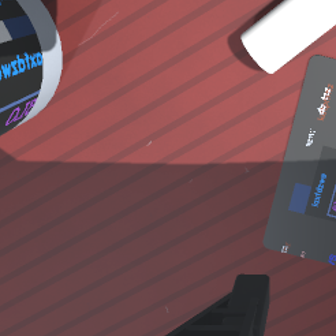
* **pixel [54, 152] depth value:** 258 millimeters
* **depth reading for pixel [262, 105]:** 226 millimeters
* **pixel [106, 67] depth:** 238 millimeters
